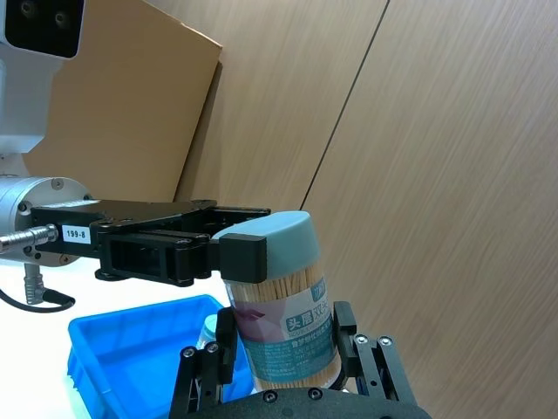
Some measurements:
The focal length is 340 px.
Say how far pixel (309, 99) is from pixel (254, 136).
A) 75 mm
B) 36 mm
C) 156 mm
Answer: C
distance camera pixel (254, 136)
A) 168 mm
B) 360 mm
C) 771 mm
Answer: C
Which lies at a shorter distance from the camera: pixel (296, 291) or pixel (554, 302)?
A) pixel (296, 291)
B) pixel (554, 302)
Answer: A
